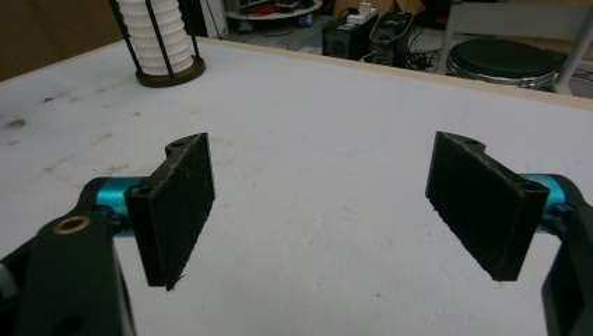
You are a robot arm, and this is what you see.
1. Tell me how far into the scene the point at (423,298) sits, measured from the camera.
18.7 cm
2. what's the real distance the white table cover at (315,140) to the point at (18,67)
192.9 cm
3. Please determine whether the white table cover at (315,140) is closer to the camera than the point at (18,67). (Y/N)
Y
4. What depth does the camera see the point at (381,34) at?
160.9 cm
